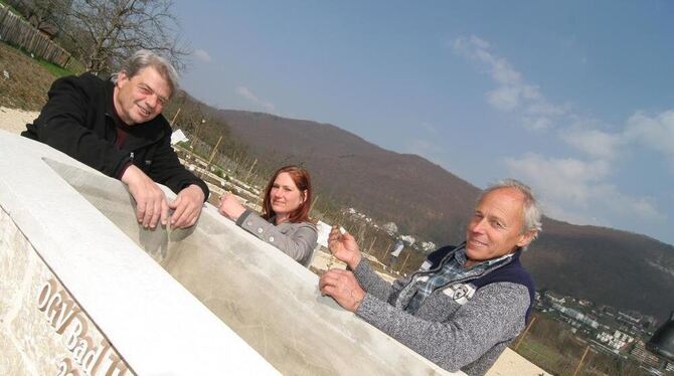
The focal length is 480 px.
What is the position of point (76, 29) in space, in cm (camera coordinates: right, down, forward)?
(-1074, -654, 2000)

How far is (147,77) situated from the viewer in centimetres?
218

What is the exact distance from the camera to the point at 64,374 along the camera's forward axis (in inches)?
39.9

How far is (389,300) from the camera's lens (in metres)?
2.26

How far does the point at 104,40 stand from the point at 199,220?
795 inches

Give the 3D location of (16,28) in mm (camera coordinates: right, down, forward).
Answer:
(-13843, -6889, 20922)

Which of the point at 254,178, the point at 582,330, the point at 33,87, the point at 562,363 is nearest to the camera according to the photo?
the point at 33,87

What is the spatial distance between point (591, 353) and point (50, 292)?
2940 cm

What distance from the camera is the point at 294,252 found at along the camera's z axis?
250 cm

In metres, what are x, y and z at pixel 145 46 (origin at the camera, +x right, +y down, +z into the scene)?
(-7.98, -5.88, 20.16)

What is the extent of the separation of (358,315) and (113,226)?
0.83 m

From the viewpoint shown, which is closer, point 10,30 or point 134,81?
point 134,81

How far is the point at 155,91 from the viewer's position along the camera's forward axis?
2.21 metres

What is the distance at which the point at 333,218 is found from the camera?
2539cm

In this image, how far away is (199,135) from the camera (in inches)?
1171

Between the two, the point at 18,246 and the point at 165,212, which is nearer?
the point at 18,246

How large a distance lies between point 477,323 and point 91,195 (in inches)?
59.1

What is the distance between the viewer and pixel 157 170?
8.60 feet

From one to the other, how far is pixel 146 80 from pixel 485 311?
1715mm

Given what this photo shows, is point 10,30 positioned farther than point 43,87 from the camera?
Yes

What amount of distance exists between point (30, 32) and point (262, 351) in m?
26.0

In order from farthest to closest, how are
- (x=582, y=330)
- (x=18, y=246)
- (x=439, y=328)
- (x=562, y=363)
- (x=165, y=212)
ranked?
(x=582, y=330) → (x=562, y=363) → (x=165, y=212) → (x=439, y=328) → (x=18, y=246)

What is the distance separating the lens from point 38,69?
18641 mm
